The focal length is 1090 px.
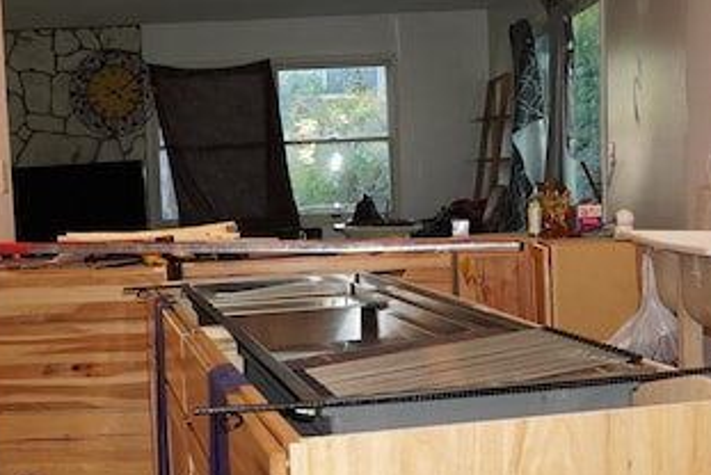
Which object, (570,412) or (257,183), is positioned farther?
(257,183)

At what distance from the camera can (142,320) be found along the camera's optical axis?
3.39 metres

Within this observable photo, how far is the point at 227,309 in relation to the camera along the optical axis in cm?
235

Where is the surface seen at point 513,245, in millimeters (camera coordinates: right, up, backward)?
(492, -26, -3448)

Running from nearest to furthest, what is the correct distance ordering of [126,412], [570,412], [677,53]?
1. [570,412]
2. [126,412]
3. [677,53]

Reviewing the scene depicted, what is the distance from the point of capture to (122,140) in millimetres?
8123

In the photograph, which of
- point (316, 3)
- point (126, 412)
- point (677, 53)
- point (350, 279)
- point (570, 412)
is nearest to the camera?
point (570, 412)

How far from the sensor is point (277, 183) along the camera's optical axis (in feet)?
26.2

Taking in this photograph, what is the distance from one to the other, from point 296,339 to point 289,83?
239 inches

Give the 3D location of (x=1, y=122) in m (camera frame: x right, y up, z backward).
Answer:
(-1.24, 0.40, -3.78)

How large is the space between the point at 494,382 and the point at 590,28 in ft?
14.5

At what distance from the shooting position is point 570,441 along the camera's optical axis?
124 cm

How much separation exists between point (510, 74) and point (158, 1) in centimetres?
233

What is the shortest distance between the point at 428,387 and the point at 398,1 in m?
6.43

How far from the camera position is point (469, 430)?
1.21m

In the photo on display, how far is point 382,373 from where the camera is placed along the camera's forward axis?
4.83 ft

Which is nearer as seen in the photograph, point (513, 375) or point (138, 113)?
point (513, 375)

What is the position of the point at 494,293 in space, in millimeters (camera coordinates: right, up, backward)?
(444, -180, -3513)

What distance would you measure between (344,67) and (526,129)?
1928mm

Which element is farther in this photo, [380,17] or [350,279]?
[380,17]

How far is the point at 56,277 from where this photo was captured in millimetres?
3356

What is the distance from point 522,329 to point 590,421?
499 millimetres

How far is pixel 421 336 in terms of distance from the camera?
194 centimetres
